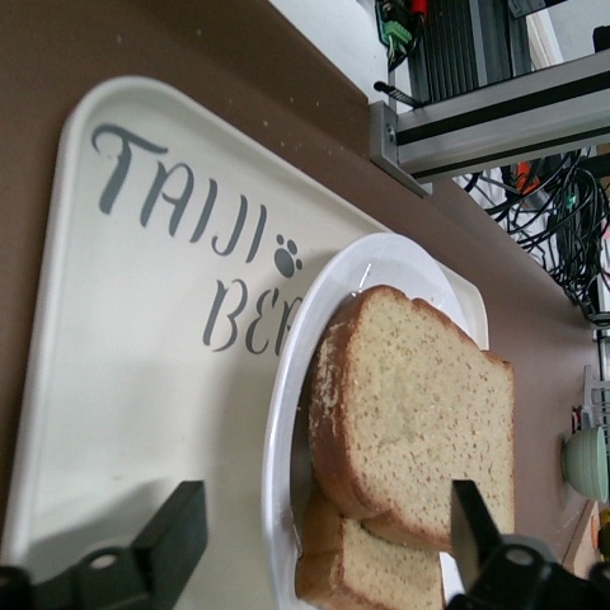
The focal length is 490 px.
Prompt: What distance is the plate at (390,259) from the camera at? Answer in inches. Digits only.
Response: 9.8

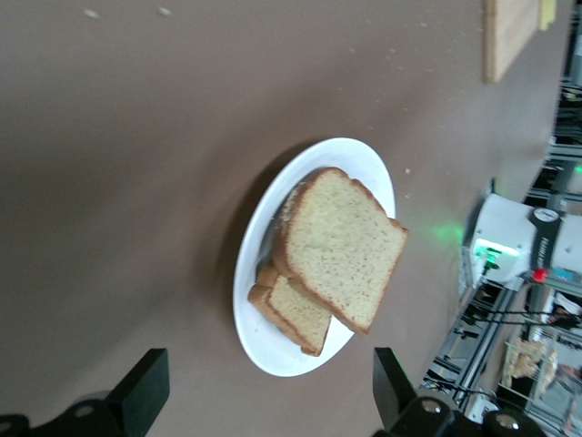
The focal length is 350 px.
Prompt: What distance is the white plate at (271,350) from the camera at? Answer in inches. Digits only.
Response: 12.6

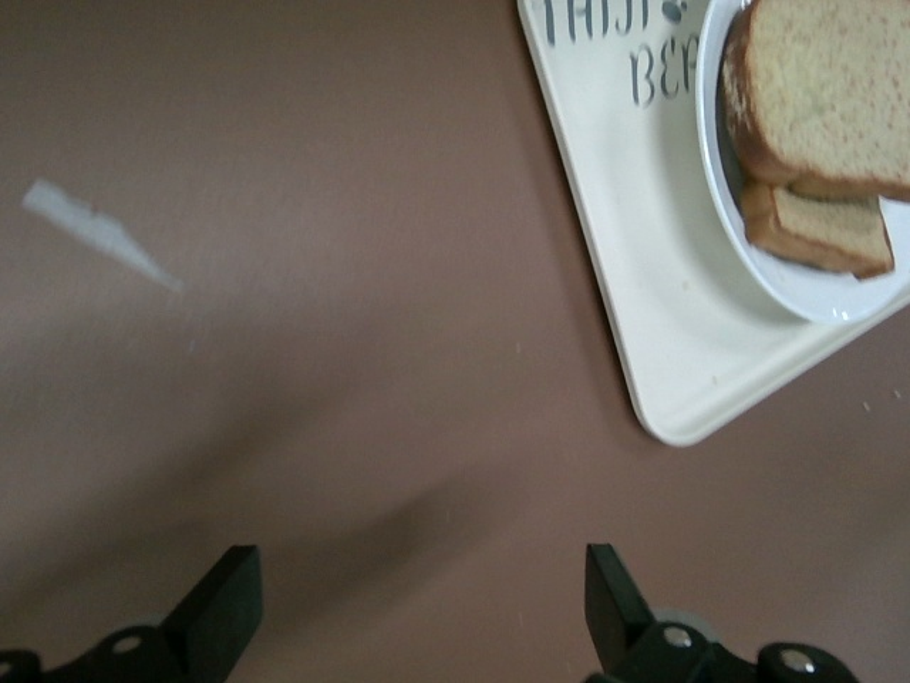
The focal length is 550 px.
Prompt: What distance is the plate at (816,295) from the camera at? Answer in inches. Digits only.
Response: 12.7

